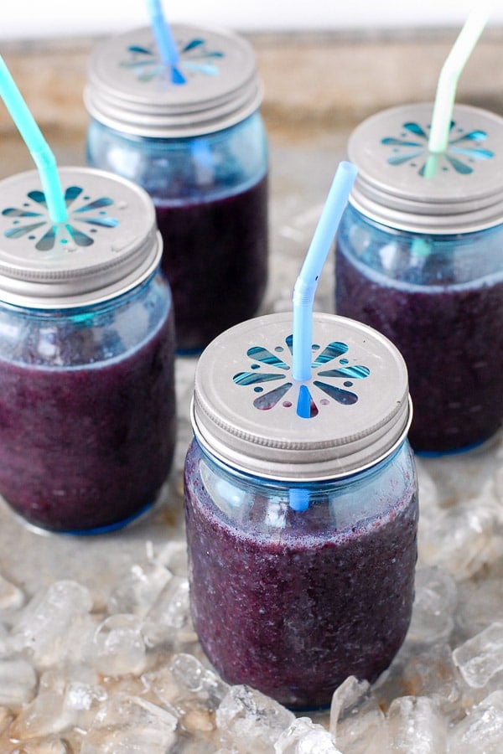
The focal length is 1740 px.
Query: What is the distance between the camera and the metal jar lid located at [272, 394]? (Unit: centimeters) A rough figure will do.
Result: I'd say 57 centimeters.
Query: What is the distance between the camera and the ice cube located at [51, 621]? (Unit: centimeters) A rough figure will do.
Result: I'd say 64 centimeters.
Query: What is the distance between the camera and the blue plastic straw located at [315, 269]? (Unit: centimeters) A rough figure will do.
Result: I'd say 55 centimeters.
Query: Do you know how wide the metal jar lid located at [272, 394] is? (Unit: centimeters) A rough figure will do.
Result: Probably around 7 centimeters.
